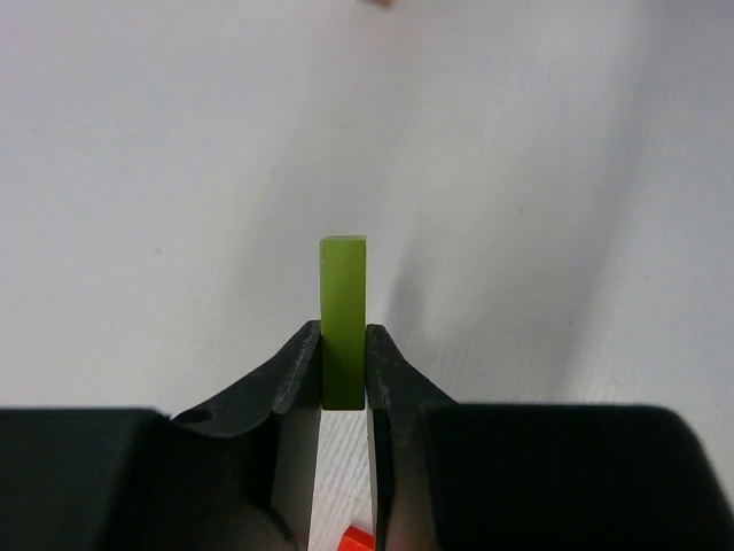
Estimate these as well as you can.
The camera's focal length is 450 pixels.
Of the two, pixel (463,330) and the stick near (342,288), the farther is pixel (463,330).
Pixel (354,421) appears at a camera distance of 24 centimetres.
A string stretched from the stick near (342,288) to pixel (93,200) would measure 25 centimetres.
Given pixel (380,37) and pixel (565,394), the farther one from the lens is pixel (380,37).
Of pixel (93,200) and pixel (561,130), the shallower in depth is pixel (561,130).
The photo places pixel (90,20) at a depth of 33 centimetres.
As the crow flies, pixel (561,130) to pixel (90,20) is 34 centimetres.
